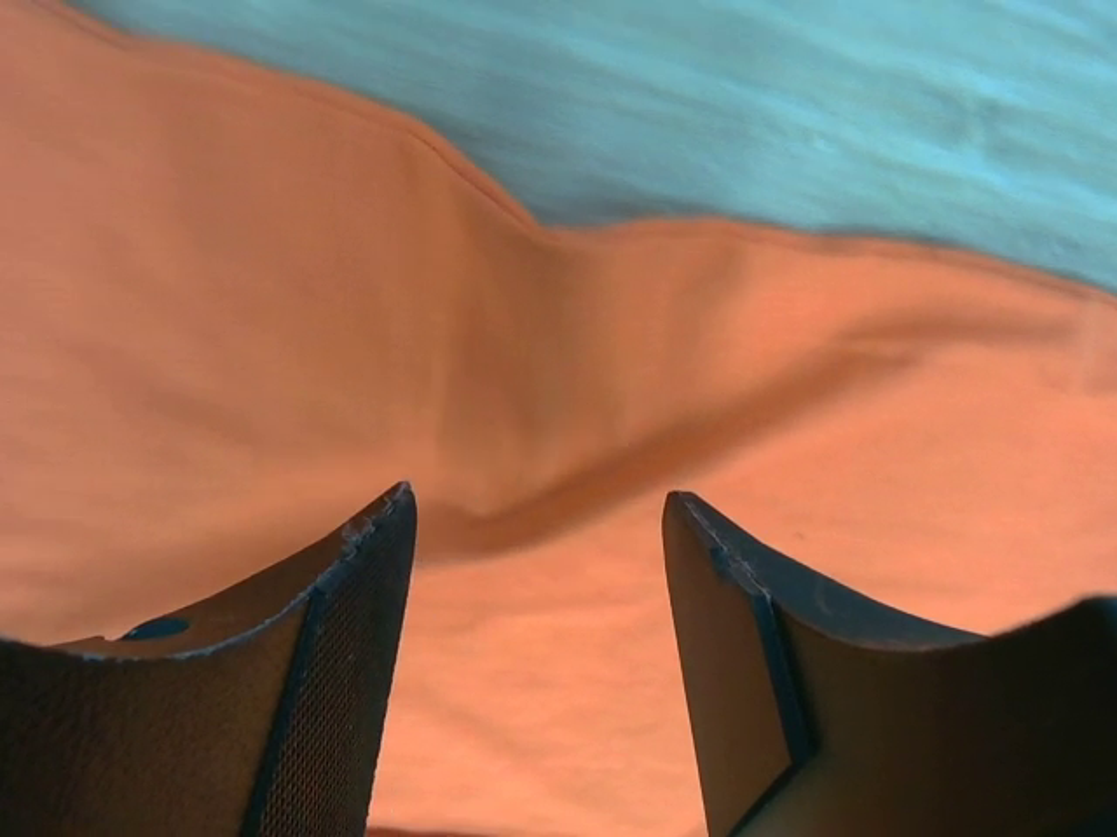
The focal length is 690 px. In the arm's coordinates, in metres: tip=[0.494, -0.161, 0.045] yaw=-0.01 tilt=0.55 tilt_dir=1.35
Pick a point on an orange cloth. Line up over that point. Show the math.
Orange cloth: pixel (276, 309)
Spot straight below the gripper: (533, 463)
Error right in the image ~ -0.056 m
Error up in the image ~ 0.040 m
Image right, in the arm's axes = (cos(yaw), sin(yaw)) = (cos(-0.01), sin(-0.01)) = (1.000, -0.010)
Image up, in the arm's axes = (-sin(yaw), cos(yaw)) = (0.010, 1.000)
Move = error right * image right + error up * image up = -0.056 * (1.000, -0.010) + 0.040 * (0.010, 1.000) = (-0.056, 0.041) m
Target = tip + move = (0.494, -0.161) + (-0.056, 0.041) = (0.438, -0.120) m
Distance to move = sqrt((-0.056)**2 + 0.041**2) = 0.069 m
Already lined up (within 0.02 m)? 0.069 >= 0.02, so no
